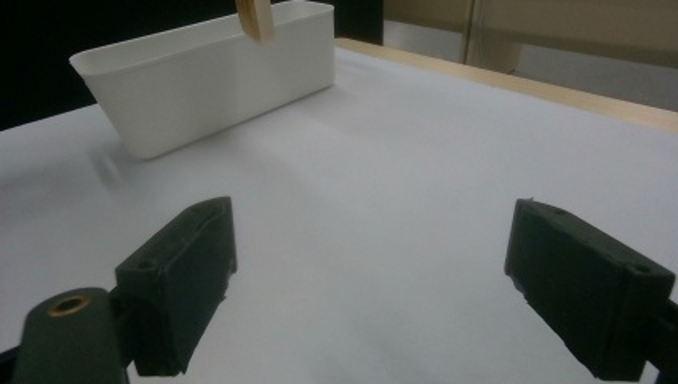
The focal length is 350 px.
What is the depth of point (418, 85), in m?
0.445
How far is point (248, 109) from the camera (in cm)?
39.8
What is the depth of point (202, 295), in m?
0.076
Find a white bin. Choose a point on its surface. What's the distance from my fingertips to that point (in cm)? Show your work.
Where the fingertips would meet: at (366, 212), depth ≈ 11.2 cm
White bin: at (179, 82), depth ≈ 33.7 cm
Forward = object depth − fingertip depth = 33.7 − 11.2 = 22.5 cm
Right of the fingertips ≈ -16.3 cm
Down from the fingertips ≈ -11.3 cm
Straight-line distance = √(forward² + right² + down²) = √(22.5² + (-16.3)² + (-11.3)²) = 30.0 cm
